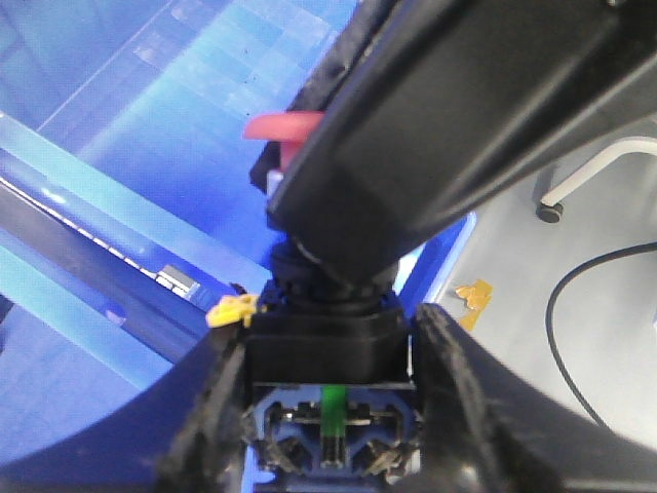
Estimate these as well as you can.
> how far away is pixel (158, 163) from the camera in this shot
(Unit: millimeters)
Roughly 416 mm.
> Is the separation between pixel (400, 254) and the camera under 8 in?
Yep.
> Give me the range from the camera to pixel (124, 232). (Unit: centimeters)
Roughly 23.8 cm.
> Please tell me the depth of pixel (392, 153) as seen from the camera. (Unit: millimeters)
Roughly 79 mm.
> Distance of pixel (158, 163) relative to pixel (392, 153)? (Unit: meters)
Roughly 0.371 m.
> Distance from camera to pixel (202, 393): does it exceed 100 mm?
Nope.
